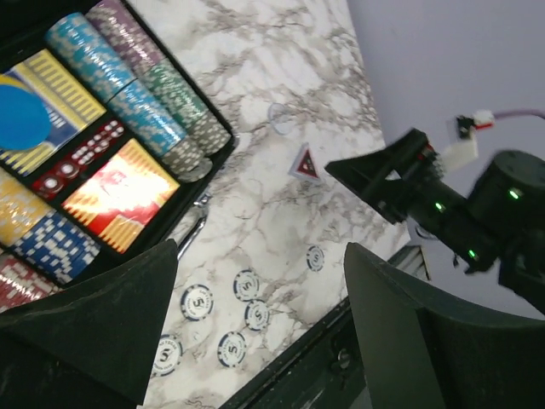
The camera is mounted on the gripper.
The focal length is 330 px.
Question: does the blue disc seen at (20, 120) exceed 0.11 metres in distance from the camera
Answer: Yep

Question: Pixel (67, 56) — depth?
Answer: Around 0.286 metres

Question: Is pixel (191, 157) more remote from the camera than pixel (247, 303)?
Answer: Nope

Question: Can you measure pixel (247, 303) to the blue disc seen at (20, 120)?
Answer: Around 0.302 metres

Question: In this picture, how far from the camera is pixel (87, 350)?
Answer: Around 0.078 metres

